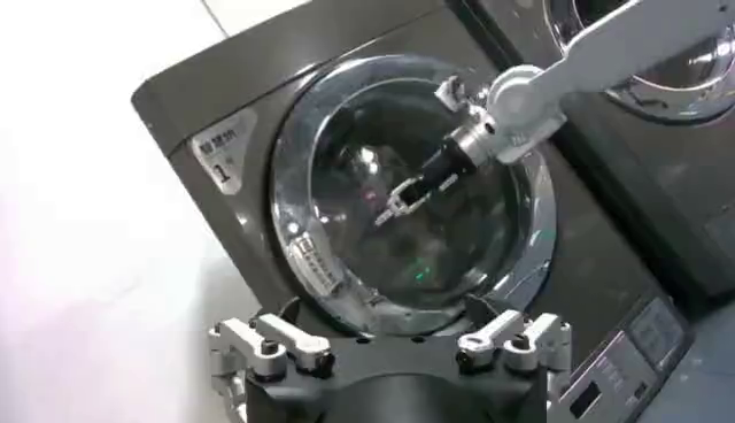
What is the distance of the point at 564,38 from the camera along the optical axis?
917 millimetres

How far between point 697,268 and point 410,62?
0.721 metres

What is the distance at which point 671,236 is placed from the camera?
78.5 cm

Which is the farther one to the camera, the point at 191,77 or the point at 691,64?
the point at 691,64

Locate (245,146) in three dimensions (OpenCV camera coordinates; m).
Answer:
(-0.211, -0.120, 0.649)

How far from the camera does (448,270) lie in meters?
0.719

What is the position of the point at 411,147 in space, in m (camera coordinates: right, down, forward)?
(0.085, -0.135, 0.749)

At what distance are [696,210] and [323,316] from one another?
0.856 m

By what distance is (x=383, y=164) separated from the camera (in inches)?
28.82

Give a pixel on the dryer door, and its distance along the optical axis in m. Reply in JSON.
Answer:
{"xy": [346, 150], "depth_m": 0.715}

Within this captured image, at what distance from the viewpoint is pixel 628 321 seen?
0.715 meters

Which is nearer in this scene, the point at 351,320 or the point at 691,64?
the point at 351,320

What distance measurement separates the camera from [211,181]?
63.6 centimetres

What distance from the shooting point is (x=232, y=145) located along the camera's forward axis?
25.47 inches

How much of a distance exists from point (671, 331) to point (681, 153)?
16.72 inches

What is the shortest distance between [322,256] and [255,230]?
0.120 meters

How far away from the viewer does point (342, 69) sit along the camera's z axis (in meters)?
0.662
